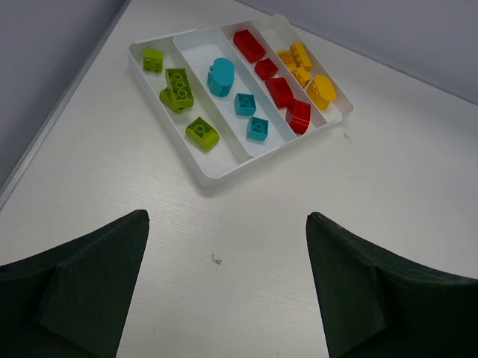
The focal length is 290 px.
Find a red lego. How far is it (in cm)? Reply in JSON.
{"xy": [246, 42], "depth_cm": 56.2}
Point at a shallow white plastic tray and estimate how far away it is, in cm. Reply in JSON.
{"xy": [193, 50], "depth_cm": 54.5}
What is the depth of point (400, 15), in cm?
62.0
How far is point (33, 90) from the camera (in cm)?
42.1
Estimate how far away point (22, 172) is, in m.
0.39
